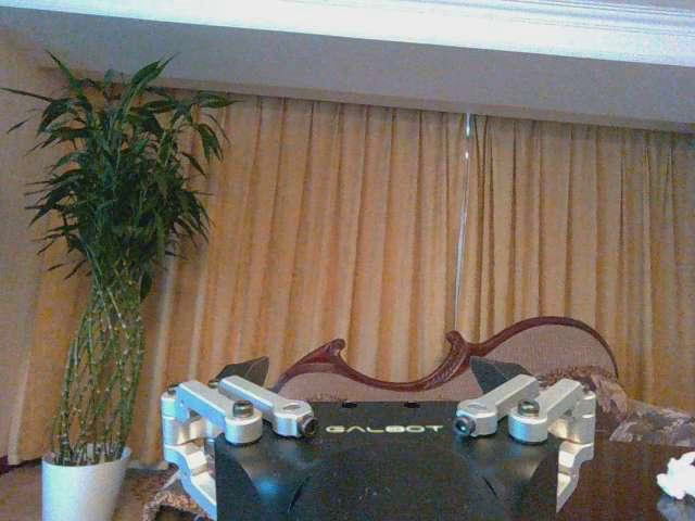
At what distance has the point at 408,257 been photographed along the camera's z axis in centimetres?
260.1

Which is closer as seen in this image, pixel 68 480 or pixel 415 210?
pixel 68 480

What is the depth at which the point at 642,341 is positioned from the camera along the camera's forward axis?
102.35 inches

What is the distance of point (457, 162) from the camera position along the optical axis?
267.9 cm

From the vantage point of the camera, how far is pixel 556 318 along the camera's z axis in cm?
207.6

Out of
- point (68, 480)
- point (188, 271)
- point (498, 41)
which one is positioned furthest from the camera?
point (188, 271)

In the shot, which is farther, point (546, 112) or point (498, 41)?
point (546, 112)

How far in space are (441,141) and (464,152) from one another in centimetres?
15.9

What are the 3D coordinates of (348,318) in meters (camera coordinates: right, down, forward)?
(-0.007, 0.308, 2.545)

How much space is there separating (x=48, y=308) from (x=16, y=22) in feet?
4.871

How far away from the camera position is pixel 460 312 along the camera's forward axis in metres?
2.555

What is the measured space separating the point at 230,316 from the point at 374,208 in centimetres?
108.3

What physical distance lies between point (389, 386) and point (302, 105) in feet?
5.877

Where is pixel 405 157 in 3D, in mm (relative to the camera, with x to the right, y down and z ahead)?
(353, -682, 2671)

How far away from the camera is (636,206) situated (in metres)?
2.716

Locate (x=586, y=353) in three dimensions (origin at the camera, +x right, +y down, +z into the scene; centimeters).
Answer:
(111.9, 40.7, 199.7)

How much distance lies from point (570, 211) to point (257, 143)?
202.1 centimetres

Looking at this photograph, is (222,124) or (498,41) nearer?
(498,41)

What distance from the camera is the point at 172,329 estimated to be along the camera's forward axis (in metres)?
2.506

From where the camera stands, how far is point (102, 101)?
239.5 centimetres

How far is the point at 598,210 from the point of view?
2.709 metres

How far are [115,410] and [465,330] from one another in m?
1.880

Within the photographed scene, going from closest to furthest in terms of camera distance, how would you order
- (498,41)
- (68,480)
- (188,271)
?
(68,480), (498,41), (188,271)
